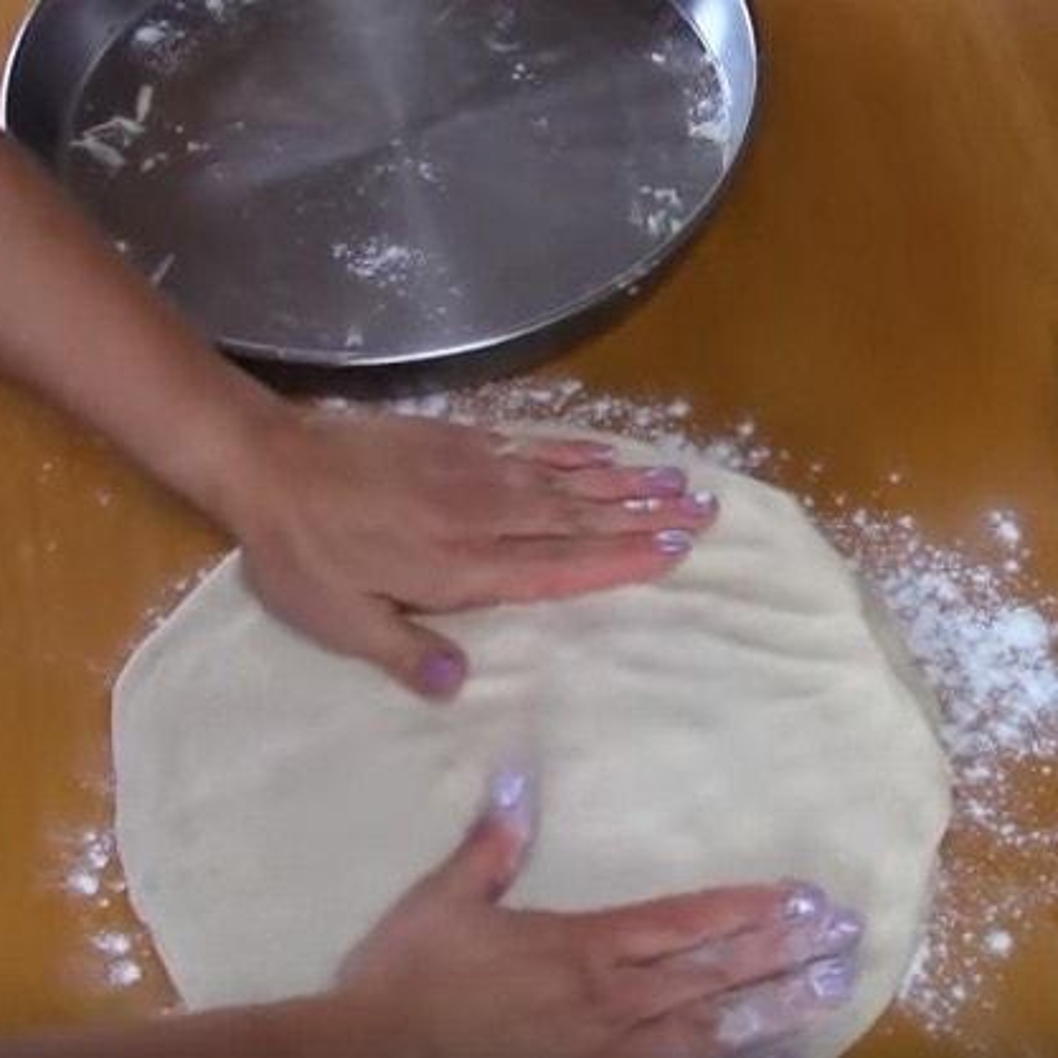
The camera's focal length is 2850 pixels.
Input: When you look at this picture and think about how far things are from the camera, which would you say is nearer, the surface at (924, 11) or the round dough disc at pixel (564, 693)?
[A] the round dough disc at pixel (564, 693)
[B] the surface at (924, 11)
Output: [A]
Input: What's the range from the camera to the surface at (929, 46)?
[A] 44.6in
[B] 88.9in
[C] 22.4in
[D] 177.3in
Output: [A]
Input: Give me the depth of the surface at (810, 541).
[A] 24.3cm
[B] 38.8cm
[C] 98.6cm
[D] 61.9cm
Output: [C]
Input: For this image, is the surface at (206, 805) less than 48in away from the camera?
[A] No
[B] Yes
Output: [B]
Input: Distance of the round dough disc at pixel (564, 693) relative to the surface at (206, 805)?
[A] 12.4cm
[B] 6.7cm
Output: [A]
